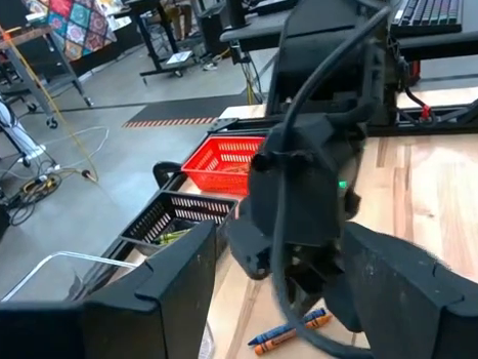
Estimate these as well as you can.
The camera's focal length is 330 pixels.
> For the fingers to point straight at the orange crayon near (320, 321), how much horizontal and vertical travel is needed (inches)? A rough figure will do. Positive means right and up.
(3, -8)
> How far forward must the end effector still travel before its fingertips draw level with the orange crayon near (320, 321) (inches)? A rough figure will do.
7
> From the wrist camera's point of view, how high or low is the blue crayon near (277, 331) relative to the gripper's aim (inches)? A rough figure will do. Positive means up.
-9
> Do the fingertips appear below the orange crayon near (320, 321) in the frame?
no
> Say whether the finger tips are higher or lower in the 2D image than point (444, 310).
higher
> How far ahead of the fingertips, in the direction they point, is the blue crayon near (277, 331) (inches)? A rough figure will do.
7
